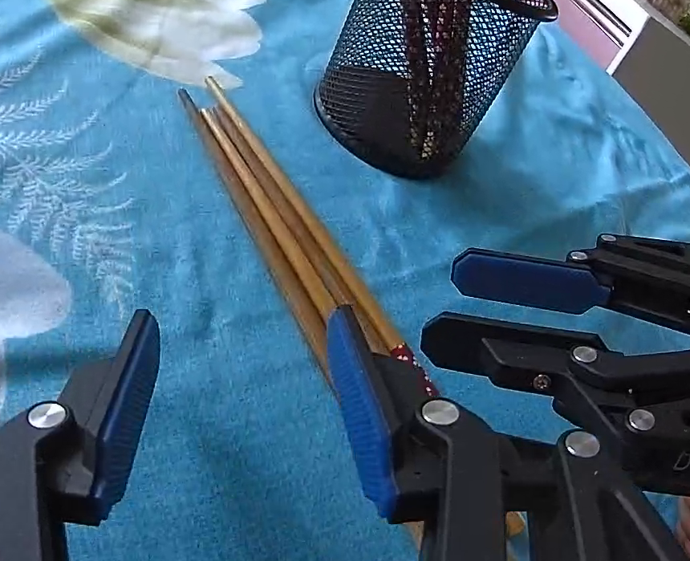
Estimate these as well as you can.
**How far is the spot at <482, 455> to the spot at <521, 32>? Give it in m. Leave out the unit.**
0.166

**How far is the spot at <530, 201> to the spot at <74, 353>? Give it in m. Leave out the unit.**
0.235

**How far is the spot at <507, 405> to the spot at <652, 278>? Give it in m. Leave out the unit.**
0.073

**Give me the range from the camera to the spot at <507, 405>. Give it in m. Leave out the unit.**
0.179

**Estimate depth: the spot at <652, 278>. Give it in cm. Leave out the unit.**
16.3

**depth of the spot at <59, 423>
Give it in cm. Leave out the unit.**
7.1

